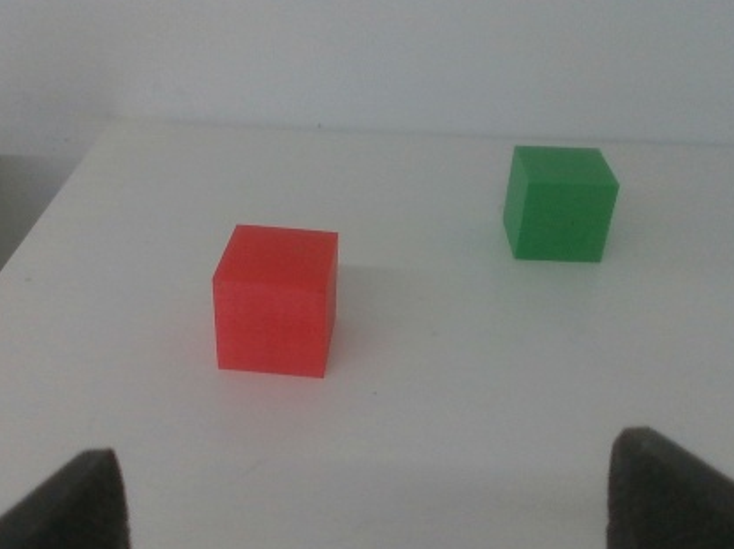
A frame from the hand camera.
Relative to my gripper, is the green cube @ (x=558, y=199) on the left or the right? right
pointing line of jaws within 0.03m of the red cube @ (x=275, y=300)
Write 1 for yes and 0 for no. 0
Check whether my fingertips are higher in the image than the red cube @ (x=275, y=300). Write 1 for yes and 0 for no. 0
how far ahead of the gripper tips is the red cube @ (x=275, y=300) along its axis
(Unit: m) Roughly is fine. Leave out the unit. 0.23
